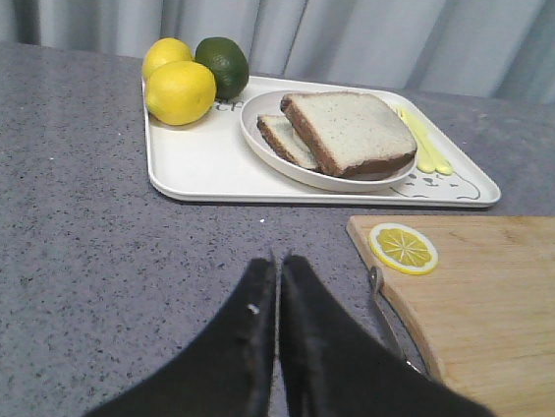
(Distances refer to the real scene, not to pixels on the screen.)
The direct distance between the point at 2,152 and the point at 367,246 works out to 0.32 metres.
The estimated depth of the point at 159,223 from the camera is 0.39 metres.
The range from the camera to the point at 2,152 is 0.42 metres.
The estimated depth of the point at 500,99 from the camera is 0.84 metres.
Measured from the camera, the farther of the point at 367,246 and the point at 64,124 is the point at 64,124.
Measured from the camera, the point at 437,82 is 0.84 metres away.
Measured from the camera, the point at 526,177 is 0.61 metres away.
